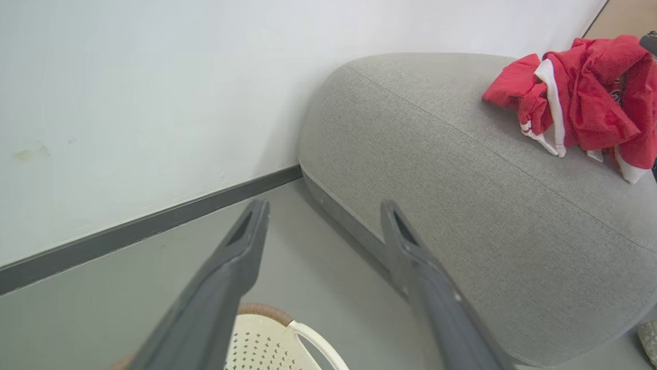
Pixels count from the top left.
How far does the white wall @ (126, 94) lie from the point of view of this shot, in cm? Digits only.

33.8

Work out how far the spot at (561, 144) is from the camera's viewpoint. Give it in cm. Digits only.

33.8

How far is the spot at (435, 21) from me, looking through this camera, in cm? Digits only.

67.3

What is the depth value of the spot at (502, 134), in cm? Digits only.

36.3

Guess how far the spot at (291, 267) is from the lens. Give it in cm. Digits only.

52.1

